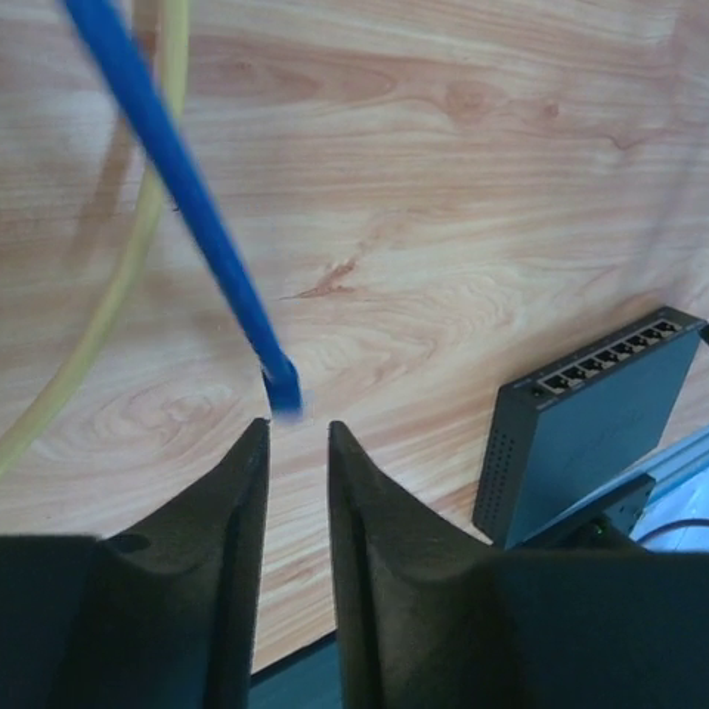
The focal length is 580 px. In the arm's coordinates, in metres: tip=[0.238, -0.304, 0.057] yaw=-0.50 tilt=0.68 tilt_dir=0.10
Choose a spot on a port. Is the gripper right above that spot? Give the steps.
Port: at (554, 383)
Where the gripper would land: (215, 364)
Gap right in the picture ≈ 0.187 m
Gap up in the picture ≈ -0.064 m
Picture right, in the arm's axes = (cos(yaw), sin(yaw)) = (cos(-0.50), sin(-0.50)) = (0.878, -0.479)
Picture up, in the arm's axes = (-sin(yaw), cos(yaw)) = (0.479, 0.878)
Move = gap right · picture right + gap up · picture up = 0.187 · (0.878, -0.479) + (-0.064) · (0.479, 0.878) = (0.134, -0.146) m
Goal = tip + move = (0.238, -0.304) + (0.134, -0.146) = (0.372, -0.450) m
Length of the move = √(0.134² + (-0.146)²) = 0.198 m
Lined up (within 0.02 m)? 0.198 ≥ 0.02, so no
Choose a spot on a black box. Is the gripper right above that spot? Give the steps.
Black box: at (575, 421)
Where the gripper would land: (215, 364)
Gap right in the picture ≈ 0.192 m
Gap up in the picture ≈ -0.082 m
Picture right, in the arm's axes = (cos(yaw), sin(yaw)) = (cos(-0.50), sin(-0.50)) = (0.878, -0.479)
Picture up, in the arm's axes = (-sin(yaw), cos(yaw)) = (0.479, 0.878)
Move = gap right · picture right + gap up · picture up = 0.192 · (0.878, -0.479) + (-0.082) · (0.479, 0.878) = (0.129, -0.164) m
Goal = tip + move = (0.238, -0.304) + (0.129, -0.164) = (0.367, -0.468) m
Length of the move = √(0.129² + (-0.164)²) = 0.209 m
Lined up (within 0.02 m)? 0.209 ≥ 0.02, so no
